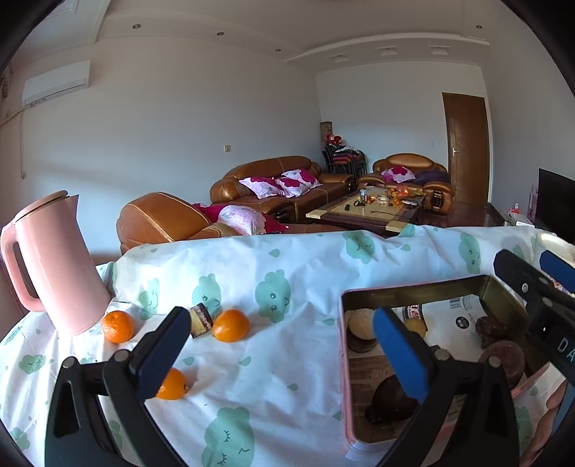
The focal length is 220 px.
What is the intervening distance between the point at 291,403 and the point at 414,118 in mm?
4505

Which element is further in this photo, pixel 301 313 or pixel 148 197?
pixel 148 197

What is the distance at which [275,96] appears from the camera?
3048mm

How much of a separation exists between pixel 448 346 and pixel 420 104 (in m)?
4.474

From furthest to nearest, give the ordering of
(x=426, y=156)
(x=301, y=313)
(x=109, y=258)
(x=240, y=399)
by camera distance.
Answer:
(x=426, y=156)
(x=109, y=258)
(x=301, y=313)
(x=240, y=399)

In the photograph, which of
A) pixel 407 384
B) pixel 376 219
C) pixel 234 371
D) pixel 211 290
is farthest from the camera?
pixel 376 219

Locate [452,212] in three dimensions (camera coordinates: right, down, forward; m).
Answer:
(2.739, -0.534, 2.694)

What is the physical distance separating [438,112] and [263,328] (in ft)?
14.848

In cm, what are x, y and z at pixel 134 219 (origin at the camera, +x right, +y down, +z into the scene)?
(-92.3, -16.6, 115.8)

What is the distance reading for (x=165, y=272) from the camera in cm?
28.8

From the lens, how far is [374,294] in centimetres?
20.3

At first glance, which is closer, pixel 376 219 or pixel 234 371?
pixel 234 371

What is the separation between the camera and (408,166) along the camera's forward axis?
3110mm

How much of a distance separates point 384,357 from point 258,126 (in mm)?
3384

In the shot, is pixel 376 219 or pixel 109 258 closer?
pixel 376 219

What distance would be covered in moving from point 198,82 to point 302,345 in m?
3.010

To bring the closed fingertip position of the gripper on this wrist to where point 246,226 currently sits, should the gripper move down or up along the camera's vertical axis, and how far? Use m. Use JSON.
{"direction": "up", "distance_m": 0.147}

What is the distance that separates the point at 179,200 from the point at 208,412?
1253 millimetres

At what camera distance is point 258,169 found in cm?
277.0

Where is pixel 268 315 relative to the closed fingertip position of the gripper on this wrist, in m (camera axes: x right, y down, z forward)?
(-0.015, 0.047, 0.117)

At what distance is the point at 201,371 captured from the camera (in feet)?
0.591

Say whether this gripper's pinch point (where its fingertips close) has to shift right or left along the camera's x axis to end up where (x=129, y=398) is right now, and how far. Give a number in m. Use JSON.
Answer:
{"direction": "left", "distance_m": 0.043}

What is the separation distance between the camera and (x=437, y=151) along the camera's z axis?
9.777 feet

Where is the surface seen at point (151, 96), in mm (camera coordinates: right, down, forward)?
(-1418, -1628, 1671)

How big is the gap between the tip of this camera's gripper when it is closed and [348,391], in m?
0.072

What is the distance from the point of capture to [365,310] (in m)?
0.188

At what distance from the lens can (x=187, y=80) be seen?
1.918 meters
